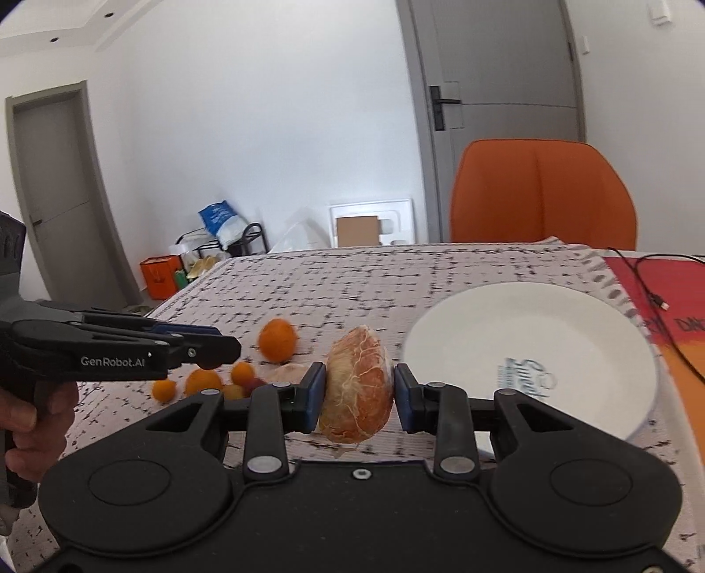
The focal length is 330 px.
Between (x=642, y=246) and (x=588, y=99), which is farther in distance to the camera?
(x=588, y=99)

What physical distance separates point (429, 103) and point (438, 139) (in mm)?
188

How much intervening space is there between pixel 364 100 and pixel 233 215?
1.058 m

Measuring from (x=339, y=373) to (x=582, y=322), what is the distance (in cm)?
23.9

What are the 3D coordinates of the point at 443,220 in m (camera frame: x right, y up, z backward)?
(0.431, 0.374, -1.677)

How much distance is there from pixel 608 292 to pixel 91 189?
3014 millimetres

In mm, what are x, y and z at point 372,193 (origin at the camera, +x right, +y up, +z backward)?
(53, 529, -1730)

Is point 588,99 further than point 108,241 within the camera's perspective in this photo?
No

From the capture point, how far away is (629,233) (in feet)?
1.839

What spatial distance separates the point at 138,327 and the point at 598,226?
85.0cm

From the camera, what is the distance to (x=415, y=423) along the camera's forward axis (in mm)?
95

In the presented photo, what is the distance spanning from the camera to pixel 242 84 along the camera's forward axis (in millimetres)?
1571

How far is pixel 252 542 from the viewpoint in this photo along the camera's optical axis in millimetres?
36

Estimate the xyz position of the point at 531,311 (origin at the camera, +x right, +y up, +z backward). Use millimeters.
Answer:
(160, -19, -283)

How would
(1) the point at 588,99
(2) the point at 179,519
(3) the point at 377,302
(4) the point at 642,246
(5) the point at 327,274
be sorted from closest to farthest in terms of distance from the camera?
(2) the point at 179,519
(3) the point at 377,302
(5) the point at 327,274
(4) the point at 642,246
(1) the point at 588,99

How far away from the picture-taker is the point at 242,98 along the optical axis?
63.67 inches

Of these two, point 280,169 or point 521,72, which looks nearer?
point 521,72

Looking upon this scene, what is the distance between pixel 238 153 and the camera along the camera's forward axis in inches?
70.71

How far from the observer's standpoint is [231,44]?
1.446 metres

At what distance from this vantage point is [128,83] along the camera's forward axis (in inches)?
65.22

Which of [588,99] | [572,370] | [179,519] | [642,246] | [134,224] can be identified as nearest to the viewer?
[179,519]

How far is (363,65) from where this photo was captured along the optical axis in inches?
55.07

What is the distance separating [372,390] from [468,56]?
5.581ft
